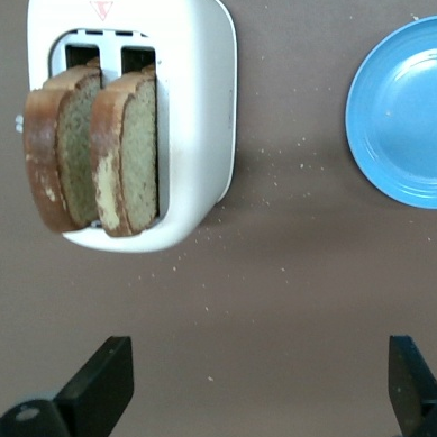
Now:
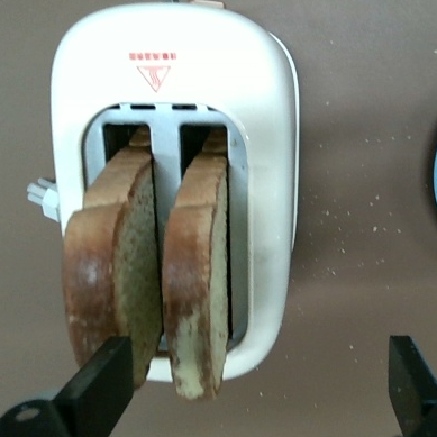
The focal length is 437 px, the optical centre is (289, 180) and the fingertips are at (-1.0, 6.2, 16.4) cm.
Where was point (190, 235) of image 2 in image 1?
[109, 104]
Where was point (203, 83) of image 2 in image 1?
[137, 15]
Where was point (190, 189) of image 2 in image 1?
[118, 83]
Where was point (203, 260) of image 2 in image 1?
[117, 120]
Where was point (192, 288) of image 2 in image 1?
[108, 137]
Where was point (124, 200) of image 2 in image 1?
[71, 88]
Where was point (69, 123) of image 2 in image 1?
[39, 41]
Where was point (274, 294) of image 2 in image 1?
[188, 177]
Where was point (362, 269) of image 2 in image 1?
[291, 200]
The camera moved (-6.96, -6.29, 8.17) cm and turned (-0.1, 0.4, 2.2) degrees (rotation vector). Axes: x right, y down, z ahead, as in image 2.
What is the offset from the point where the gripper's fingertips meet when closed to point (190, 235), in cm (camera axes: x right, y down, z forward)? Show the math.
Match in image 1: (109, 104)
Lens distortion: small
With the camera's turn undone = (109, 104) rotated by (0.1, -0.4, -2.2) degrees = (103, 110)
Parallax in y = 110 - 235 = -125 px
Pixels from centre = 110 - 180 = -70 px
Depth = (focal length × move down - pixels from centre × move ahead) / parallax = (437 × (-6.29) - (-70) × 8.17) / (-125) = (-2748.73 - (-571.9)) / (-125) = -2176.83 / (-125) = 17.4 cm
Right of the camera = (x - centre x) × depth / focal length = (190 - 289) × 17.4 / 437 = -3.9 cm
Down from the camera = (y - centre y) × depth / focal length = (235 - 180) × 17.4 / 437 = 2.2 cm
Offset = (right, down, depth) - fingertips = (-3.9, 2.2, 17.4) - (-1.0, 6.2, 16.4) = (-2.9, -4.0, 1.0) cm
Between the fingers? no
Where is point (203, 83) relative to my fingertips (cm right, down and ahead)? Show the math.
Match in image 1: (137, 15)
Lens distortion: small
With the camera's turn undone = (137, 15) rotated by (0.1, -0.4, -2.2) degrees = (127, 20)
Parallax in x = 127 - 203 = -76 px
Pixels from centre = 127 - 289 = -162 px
Depth = (focal length × move right - pixels from centre × move ahead) / parallax = (437 × (-6.96) - (-162) × 8.17) / (-76) = (-3041.52 - (-1323.54)) / (-76) = -1717.98 / (-76) = 22.6 cm
Right of the camera = (x - centre x) × depth / focal length = (203 - 289) × 22.6 / 437 = -4.4 cm
Down from the camera = (y - centre y) × depth / focal length = (83 - 180) × 22.6 / 437 = -5.0 cm
Offset = (right, down, depth) - fingertips = (-4.4, -5.0, 22.6) - (-1.0, 6.2, 16.4) = (-3.4, -11.2, 6.2) cm
Between the fingers? no
